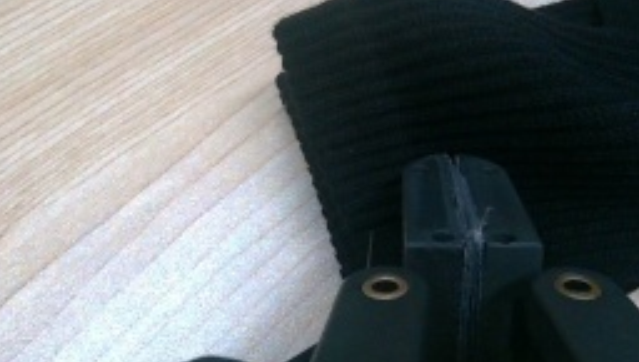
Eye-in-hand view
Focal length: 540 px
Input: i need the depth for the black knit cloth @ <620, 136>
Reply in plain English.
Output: About 3.5 inches.
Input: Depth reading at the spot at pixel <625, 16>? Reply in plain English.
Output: It's roughly 4.6 inches from the lens.
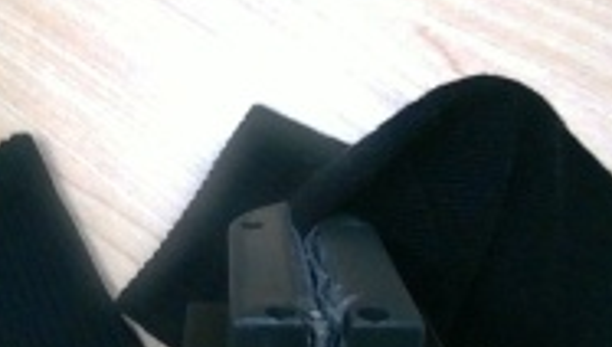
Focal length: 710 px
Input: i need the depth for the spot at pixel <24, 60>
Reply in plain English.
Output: About 8.8 inches.
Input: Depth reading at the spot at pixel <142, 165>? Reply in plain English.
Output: It's roughly 8.0 inches from the lens.
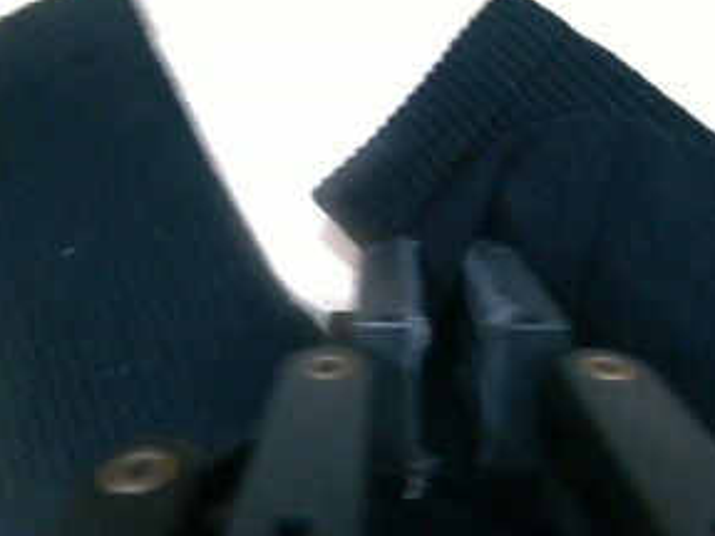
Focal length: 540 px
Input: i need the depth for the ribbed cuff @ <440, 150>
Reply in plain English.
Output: About 3.9 inches.
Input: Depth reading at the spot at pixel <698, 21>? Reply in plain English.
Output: It's roughly 5.0 inches from the lens.
